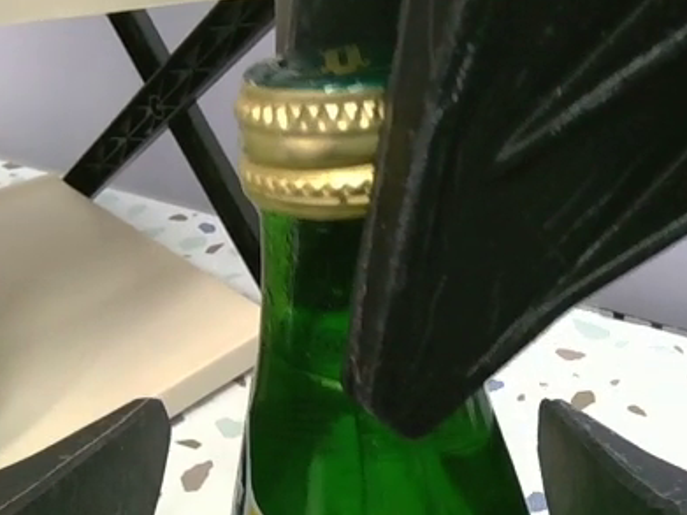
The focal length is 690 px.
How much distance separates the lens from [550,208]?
80 millimetres

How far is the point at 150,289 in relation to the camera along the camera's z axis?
42.3cm

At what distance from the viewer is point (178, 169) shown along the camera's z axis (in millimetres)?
610

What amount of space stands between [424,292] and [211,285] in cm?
36.5

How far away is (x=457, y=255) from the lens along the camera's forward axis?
77 millimetres

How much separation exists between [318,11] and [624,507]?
3.13 inches

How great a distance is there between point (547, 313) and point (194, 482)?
0.954 ft

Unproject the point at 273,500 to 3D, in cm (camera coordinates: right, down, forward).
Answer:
(-1.0, 3.6, 9.9)

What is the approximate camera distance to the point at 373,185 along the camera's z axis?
0.257 feet

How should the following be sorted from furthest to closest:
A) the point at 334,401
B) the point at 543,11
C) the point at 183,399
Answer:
the point at 183,399 → the point at 334,401 → the point at 543,11

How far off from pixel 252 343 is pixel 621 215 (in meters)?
0.32

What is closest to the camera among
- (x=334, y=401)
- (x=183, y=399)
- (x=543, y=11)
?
(x=543, y=11)

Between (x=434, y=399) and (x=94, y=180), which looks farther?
(x=94, y=180)

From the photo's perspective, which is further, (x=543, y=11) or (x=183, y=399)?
(x=183, y=399)

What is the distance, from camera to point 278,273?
0.09 meters

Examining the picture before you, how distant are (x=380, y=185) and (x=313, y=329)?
25 mm

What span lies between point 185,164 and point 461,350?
0.55 meters

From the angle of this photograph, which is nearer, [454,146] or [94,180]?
[454,146]

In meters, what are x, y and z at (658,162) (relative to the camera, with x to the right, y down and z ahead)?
(0.039, -0.012, 0.084)

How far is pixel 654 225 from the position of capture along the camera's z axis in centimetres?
8.4

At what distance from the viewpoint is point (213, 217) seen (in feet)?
1.82

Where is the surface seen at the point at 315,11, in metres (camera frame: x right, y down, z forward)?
(-0.003, -0.031, 0.090)

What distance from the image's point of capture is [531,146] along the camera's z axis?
0.244 feet
